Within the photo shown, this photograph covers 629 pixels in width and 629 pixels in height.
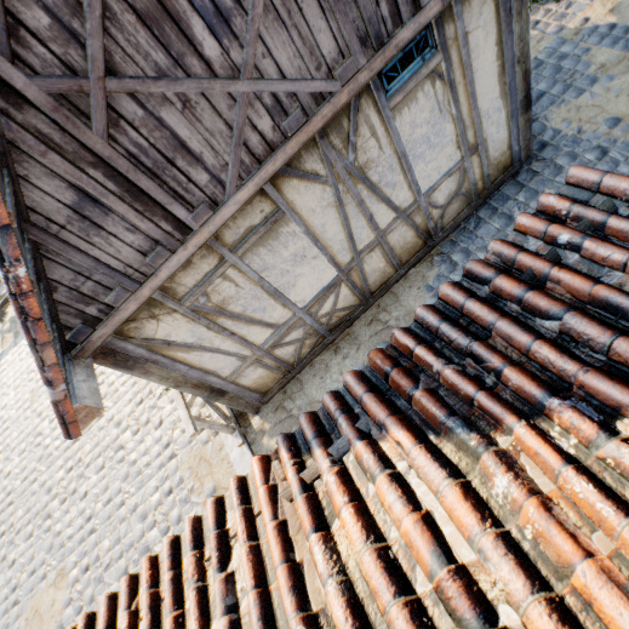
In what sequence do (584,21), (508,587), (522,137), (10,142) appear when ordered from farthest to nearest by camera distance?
(584,21), (522,137), (10,142), (508,587)

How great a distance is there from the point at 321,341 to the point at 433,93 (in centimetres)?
352

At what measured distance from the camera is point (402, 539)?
1.53 meters

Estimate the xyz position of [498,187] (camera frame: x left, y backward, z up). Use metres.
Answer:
(-2.78, -5.73, 1.91)

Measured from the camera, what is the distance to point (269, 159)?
3.41 metres

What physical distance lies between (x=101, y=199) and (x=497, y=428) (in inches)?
119

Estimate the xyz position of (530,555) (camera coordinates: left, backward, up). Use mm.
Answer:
(-710, -1210, -793)

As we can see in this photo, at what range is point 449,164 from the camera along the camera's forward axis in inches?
195

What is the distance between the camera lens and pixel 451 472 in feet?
4.96

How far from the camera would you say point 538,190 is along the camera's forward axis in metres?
5.44

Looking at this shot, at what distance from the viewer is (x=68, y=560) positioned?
6.93 meters

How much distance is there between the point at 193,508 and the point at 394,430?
216 inches

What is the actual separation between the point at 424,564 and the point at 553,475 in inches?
22.5

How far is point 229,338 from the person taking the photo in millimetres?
4956

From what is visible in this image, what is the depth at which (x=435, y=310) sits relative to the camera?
82.8 inches

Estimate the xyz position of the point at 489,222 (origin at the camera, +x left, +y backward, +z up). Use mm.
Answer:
(-2587, -5621, 1356)

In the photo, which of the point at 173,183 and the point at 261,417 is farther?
the point at 261,417

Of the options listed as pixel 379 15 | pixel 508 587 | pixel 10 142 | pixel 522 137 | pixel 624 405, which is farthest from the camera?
pixel 522 137

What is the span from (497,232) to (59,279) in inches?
207

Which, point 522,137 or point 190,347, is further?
point 522,137

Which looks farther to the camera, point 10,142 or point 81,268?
point 81,268

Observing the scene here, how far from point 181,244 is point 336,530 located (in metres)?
2.69

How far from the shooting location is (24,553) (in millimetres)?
7548
